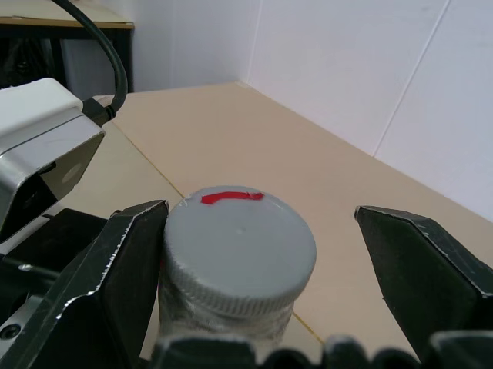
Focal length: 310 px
To grasp the lid at [238, 250], what opening width is needed? No need to be exact. Answer: Something like 4 cm.
How far off is the lid at [238, 250] from whoever took this picture? No need to be exact. Answer: The depth is 8 cm.
